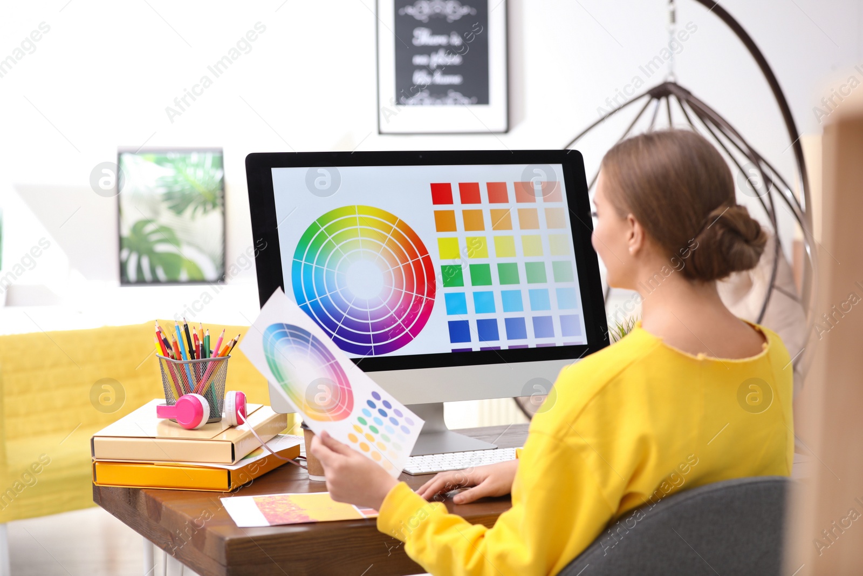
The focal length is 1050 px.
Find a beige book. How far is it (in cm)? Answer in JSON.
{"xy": [183, 440], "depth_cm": 162.8}
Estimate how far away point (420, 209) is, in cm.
186.8
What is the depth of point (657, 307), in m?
1.44
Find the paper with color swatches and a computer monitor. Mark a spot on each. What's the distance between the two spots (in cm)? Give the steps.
Paper with color swatches: pixel (330, 385), depth ≈ 151.3 cm
Computer monitor: pixel (435, 267), depth ≈ 185.4 cm
Difference in the image plane ≈ 23.4 cm
Depth difference = 185.4 - 151.3 = 34.1 cm
Straight-line distance = √(difference in the image plane² + depth difference²) = √(23.4² + 34.1²) = 41.4 cm
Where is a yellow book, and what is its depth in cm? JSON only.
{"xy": [195, 471], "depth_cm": 161.5}
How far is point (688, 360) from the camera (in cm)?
135.2
